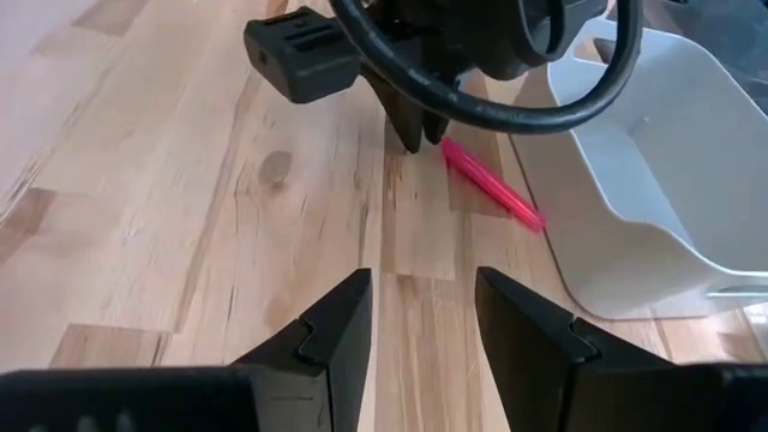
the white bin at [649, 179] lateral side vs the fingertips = Right.
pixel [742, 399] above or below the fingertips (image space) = Below.
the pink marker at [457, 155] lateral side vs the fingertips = Right.
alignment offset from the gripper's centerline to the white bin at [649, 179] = Right 19.9 cm, then down 2.6 cm.
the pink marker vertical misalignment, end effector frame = Up 0.2 cm.
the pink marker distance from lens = 26.5 cm.
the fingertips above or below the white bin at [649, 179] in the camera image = Below.
